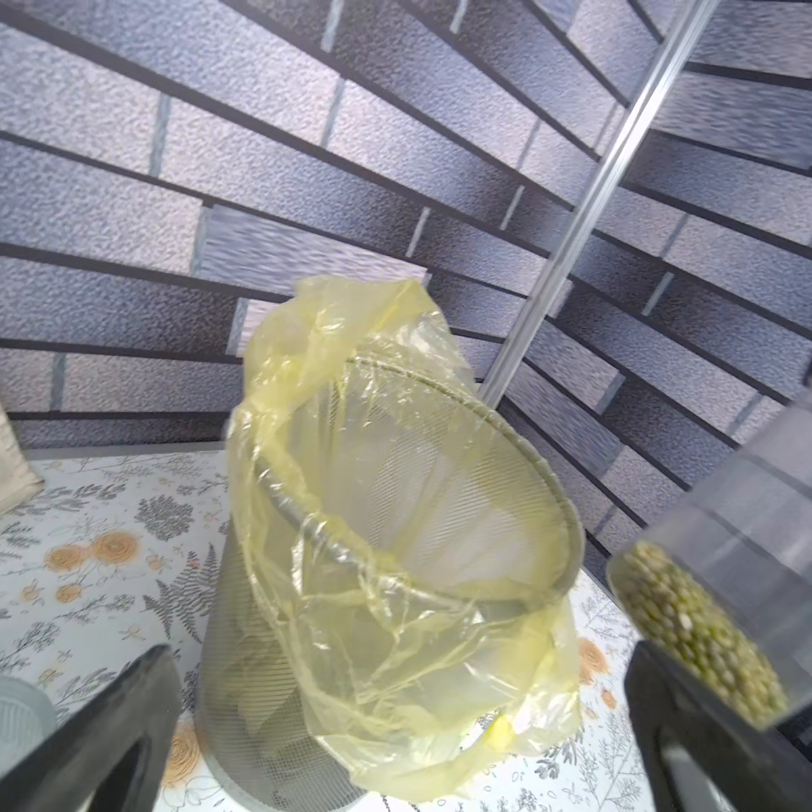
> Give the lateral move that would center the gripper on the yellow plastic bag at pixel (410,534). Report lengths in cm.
1.3 centimetres right
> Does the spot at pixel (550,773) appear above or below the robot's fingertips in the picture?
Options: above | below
below
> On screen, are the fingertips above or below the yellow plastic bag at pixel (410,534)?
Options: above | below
below
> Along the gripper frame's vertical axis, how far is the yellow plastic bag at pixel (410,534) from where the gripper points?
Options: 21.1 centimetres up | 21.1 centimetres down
21.1 centimetres down
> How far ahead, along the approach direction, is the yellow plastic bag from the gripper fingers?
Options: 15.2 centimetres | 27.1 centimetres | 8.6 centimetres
27.1 centimetres
